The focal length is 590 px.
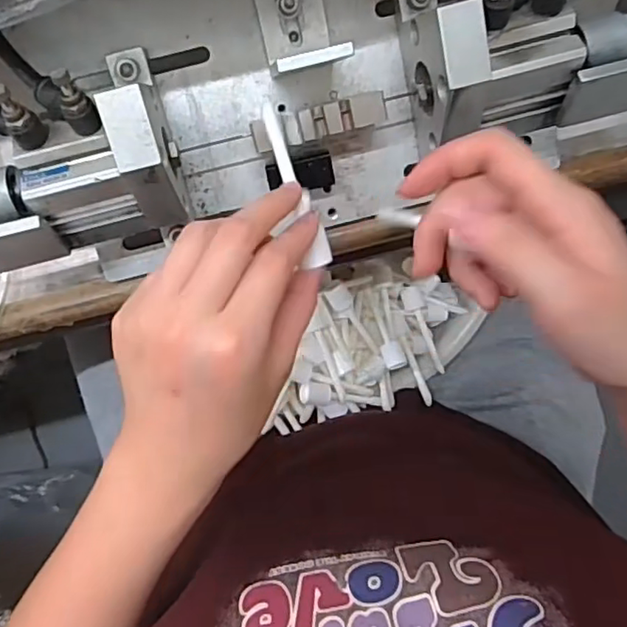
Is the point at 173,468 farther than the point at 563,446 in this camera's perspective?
No

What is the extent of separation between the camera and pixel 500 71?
0.877 feet

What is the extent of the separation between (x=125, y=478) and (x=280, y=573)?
0.079 metres

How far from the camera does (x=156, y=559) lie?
264 millimetres

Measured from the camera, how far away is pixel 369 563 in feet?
0.843

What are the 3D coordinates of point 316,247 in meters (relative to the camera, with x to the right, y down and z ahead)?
(0.001, -0.034, 0.290)

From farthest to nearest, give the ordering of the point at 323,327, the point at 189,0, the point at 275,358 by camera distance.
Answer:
the point at 323,327, the point at 189,0, the point at 275,358

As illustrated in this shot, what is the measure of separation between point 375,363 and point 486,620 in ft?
0.964

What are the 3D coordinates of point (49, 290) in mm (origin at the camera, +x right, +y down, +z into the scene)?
(-165, -15, 358)

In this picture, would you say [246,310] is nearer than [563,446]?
Yes

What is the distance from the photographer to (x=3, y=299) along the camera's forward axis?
0.351 m

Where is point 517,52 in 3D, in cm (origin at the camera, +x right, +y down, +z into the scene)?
(9.4, -12.2, 27.2)

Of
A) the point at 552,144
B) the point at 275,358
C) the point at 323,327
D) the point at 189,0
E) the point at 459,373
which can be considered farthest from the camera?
the point at 459,373

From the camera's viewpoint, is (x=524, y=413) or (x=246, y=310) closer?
(x=246, y=310)

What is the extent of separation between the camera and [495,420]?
0.507 metres

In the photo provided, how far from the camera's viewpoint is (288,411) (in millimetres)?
511

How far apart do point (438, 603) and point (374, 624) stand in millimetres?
26

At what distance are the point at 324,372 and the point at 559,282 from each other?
0.965 ft

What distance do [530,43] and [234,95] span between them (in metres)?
0.152

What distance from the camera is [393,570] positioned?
25.1 centimetres

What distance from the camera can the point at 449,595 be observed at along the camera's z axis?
235 millimetres

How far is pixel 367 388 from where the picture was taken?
0.508 m

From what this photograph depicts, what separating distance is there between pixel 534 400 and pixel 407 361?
0.108m
